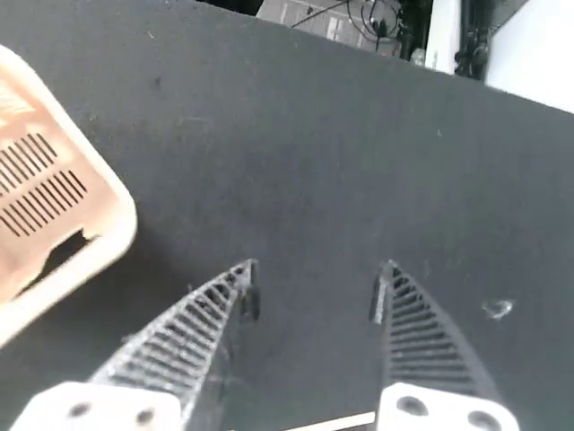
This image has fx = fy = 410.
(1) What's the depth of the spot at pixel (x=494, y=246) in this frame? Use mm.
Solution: 301 millimeters.
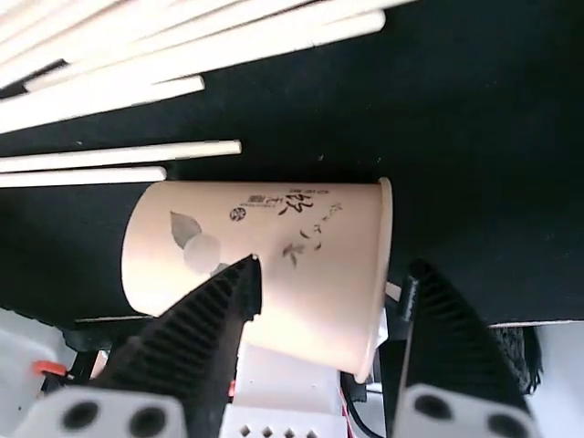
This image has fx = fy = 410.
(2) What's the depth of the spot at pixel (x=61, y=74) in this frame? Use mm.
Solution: 133 millimeters.
